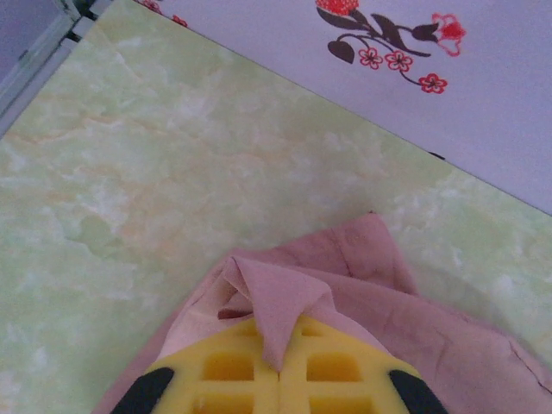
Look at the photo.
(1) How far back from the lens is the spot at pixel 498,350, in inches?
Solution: Approx. 10.5 inches.
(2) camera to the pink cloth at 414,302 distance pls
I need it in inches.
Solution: Approx. 10.5 inches.
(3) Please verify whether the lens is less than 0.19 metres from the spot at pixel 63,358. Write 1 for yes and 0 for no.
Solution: 0
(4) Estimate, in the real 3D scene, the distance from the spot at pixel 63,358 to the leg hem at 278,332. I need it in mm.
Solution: Approx. 261 millimetres.
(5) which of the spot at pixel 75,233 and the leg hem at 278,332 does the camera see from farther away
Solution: The spot at pixel 75,233.
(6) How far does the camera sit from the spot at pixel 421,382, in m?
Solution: Approx. 0.058 metres.
